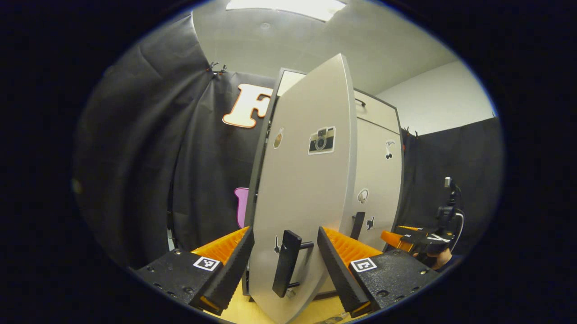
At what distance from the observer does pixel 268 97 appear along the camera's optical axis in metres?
0.638

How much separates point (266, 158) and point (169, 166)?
44.4 centimetres

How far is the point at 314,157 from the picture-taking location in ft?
0.588

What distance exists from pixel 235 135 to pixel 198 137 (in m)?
0.177

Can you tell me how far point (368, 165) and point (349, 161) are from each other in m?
0.294

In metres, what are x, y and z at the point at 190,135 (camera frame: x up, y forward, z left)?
(0.142, 0.517, 0.427)

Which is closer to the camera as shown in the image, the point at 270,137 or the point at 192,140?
the point at 270,137

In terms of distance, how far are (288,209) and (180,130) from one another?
570mm

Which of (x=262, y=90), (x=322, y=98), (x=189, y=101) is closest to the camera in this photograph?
(x=322, y=98)

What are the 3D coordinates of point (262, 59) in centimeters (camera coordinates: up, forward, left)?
(134.6, 119.3, 27.9)

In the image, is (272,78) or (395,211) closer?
(395,211)

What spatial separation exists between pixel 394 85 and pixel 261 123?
82.42 inches

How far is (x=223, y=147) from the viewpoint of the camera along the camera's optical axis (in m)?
0.585

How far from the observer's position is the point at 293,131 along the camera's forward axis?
0.240m

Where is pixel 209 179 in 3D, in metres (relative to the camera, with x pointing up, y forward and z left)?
(-0.077, 0.558, 0.336)

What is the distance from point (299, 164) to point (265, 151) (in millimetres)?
142

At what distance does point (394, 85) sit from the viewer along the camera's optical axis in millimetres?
1317

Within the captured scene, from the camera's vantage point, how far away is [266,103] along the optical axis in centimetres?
63.2

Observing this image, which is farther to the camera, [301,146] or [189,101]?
[189,101]

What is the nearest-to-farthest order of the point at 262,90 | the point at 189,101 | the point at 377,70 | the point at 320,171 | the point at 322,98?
the point at 320,171 → the point at 322,98 → the point at 189,101 → the point at 262,90 → the point at 377,70

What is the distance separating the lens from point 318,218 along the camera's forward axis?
0.148m

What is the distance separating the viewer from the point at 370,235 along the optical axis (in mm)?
336

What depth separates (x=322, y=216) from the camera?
143 millimetres
